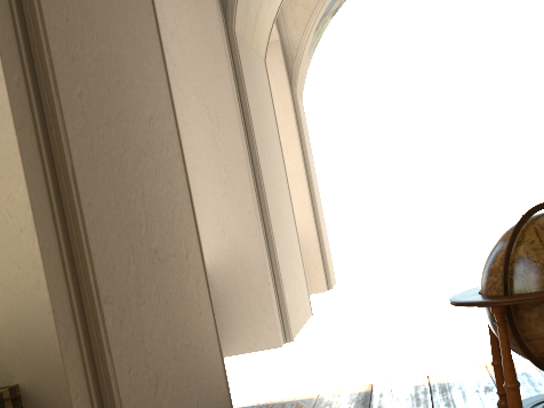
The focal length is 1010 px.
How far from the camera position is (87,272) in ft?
18.6

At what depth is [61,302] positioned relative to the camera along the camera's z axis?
213 inches

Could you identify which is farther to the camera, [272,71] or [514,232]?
[272,71]

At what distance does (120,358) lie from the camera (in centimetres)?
592

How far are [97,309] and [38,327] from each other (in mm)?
480

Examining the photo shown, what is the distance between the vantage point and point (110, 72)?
275 inches

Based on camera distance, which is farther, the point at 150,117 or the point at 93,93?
the point at 150,117

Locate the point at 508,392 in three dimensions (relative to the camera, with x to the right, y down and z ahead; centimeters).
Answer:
(129, 103, 542)

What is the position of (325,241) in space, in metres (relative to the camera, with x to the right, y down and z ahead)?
(1.14, 0.81, 21.77)

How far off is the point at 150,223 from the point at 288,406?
8.12 ft

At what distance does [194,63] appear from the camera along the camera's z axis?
13.2 m

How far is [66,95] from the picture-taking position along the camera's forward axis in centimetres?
594

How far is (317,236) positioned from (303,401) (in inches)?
485

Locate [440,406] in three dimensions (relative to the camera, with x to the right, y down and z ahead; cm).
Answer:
(129, 154, 759)

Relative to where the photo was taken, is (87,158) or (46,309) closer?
(46,309)

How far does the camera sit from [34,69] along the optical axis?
5.69 m

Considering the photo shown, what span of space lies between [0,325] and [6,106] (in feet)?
3.66

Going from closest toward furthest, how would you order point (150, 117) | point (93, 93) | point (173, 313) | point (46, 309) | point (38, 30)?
point (46, 309) < point (38, 30) < point (93, 93) < point (173, 313) < point (150, 117)

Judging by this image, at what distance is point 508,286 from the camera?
18.0 feet

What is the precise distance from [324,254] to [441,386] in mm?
12927

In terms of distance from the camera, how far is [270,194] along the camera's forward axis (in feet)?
46.3

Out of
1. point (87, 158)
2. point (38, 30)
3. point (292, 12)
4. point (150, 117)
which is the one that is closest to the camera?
point (38, 30)

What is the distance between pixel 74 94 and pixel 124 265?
1088 mm
